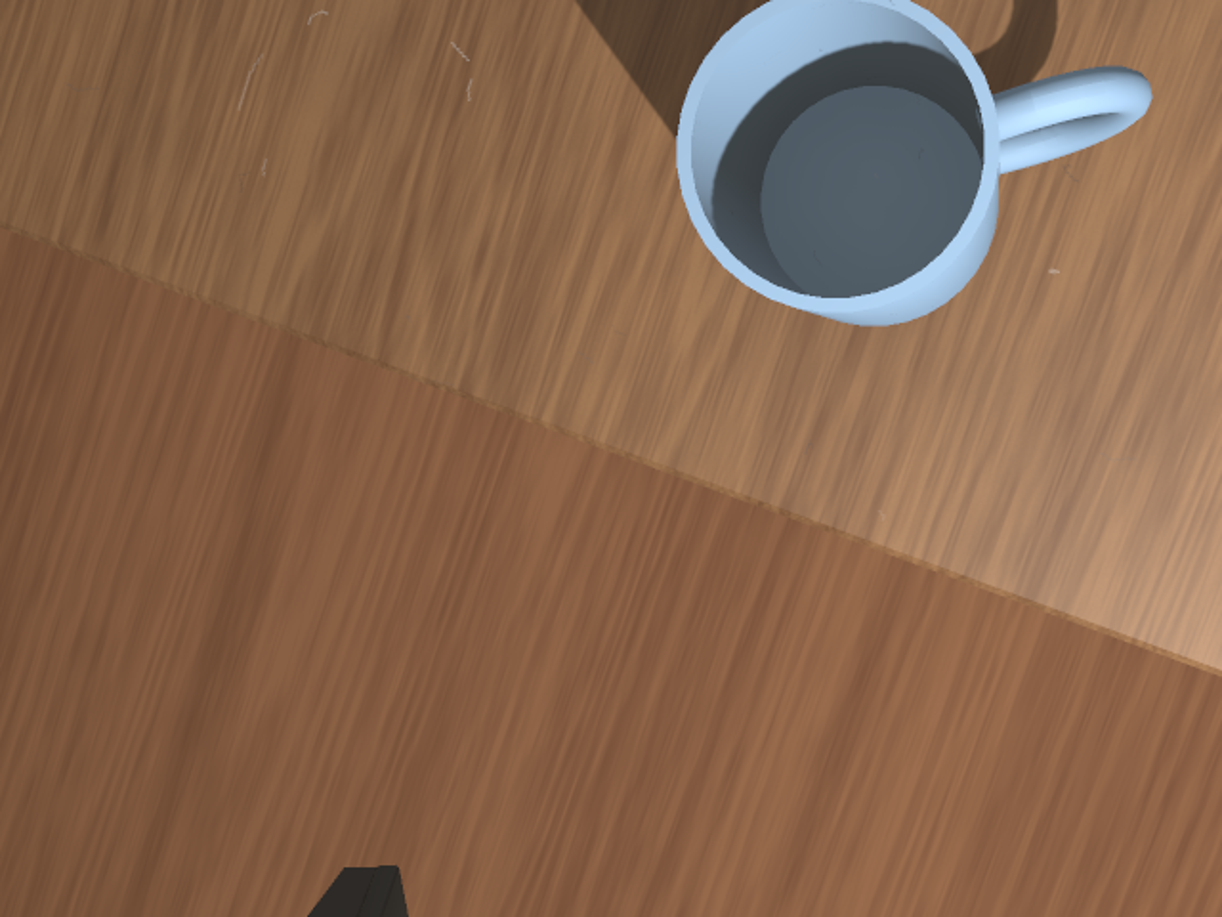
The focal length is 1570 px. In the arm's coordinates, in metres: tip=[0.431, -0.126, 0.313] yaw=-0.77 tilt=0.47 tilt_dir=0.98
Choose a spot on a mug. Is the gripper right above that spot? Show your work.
Mug: at (869, 153)
Going straight down, the gripper lands at: (981, 555)
Offset right in the image ≈ -0.031 m
Offset up in the image ≈ 0.108 m
Image right, in the arm's axes = (cos(yaw), sin(yaw)) = (cos(-0.77), sin(-0.77)) = (0.718, -0.696)
Image up, in the arm's axes = (-sin(yaw), cos(yaw)) = (0.696, 0.718)
Move = offset right * image right + offset up * image up = -0.031 * (0.718, -0.696) + 0.108 * (0.696, 0.718) = (0.053, 0.099) m
New position = tip + move = (0.431, -0.126) + (0.053, 0.099) = (0.484, -0.027) m
Length of the move = sqrt(0.053^2 + 0.099^2) = 0.112 m
Lined up (within 0.02 m)? 0.112 >= 0.02, so no
